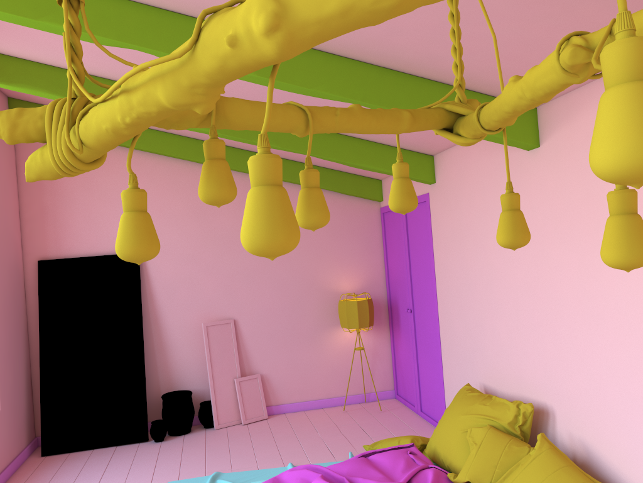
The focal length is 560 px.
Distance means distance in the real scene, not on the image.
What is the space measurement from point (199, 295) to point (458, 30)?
5643 mm

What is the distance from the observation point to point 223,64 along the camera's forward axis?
92cm

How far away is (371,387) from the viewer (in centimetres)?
746

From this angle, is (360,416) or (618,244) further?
(360,416)

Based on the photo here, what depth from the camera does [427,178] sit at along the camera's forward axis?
18.7 ft

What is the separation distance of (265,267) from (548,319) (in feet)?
13.1

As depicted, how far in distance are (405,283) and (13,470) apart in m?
4.71

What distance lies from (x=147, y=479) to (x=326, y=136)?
372 cm

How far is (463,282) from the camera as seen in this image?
5268mm

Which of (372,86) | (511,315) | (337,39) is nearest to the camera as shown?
(337,39)

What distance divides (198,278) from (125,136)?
5.94m

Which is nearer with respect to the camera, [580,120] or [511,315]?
[580,120]

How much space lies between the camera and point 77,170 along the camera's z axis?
4.62ft

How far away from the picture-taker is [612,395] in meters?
3.39

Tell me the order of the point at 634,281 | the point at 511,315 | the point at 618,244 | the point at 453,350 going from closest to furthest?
1. the point at 618,244
2. the point at 634,281
3. the point at 511,315
4. the point at 453,350

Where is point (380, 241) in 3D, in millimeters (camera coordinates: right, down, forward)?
(803, -83, 7531)

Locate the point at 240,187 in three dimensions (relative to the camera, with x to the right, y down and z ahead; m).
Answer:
(-1.05, -0.78, 7.17)

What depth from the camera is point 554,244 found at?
3.84 metres

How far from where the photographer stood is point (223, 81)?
3.18ft

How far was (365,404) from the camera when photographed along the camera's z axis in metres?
7.32

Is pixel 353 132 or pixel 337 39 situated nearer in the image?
pixel 353 132

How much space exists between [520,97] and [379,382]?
6.46 m

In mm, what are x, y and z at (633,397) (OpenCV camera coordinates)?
(1806, 865, 3219)
